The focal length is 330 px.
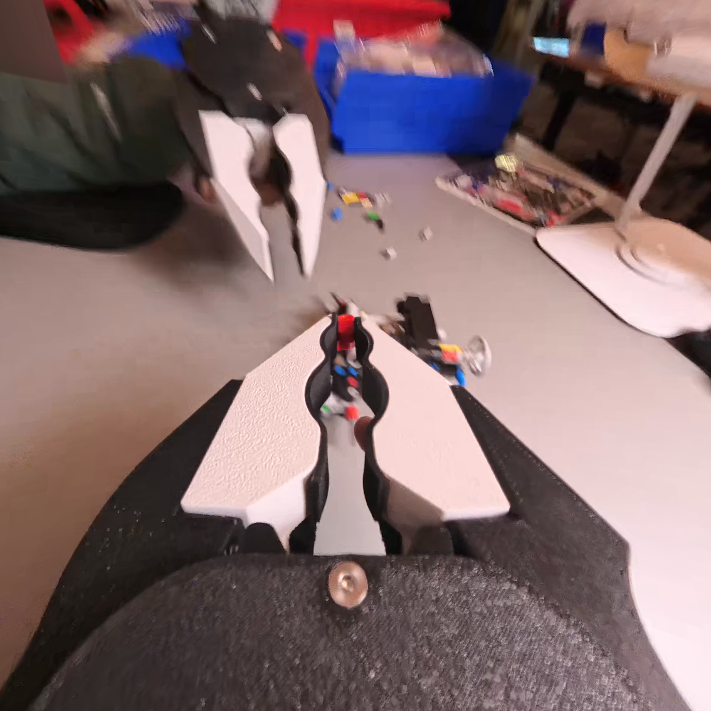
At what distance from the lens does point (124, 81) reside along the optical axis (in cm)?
26.7

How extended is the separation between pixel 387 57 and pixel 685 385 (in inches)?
22.86

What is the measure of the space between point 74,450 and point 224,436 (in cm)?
17.5

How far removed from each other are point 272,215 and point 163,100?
5.22 inches

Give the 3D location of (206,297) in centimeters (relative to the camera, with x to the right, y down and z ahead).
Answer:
(-12.5, -4.9, 27.9)

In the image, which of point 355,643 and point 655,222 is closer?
point 355,643

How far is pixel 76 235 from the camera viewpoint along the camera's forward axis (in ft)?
0.98

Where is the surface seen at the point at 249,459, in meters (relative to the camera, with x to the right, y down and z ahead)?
(-0.023, 0.023, 0.073)

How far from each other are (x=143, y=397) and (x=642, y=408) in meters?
0.35

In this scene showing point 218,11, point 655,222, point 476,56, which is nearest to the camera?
point 218,11

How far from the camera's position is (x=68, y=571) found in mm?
56

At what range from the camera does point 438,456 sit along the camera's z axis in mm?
75

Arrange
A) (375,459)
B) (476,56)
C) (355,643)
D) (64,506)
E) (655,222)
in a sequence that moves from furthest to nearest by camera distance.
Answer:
(476,56), (655,222), (64,506), (375,459), (355,643)

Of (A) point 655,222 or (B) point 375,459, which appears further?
(A) point 655,222

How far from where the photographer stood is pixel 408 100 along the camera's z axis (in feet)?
1.49

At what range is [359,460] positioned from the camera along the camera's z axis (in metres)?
0.20

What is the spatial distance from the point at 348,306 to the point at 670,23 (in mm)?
354

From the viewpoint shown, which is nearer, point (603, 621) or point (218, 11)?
point (603, 621)

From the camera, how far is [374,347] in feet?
0.37

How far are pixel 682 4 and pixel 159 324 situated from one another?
0.49 m

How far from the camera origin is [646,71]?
290mm

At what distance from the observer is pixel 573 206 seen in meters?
0.45

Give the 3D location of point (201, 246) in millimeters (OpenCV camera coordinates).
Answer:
(-151, -107, 323)
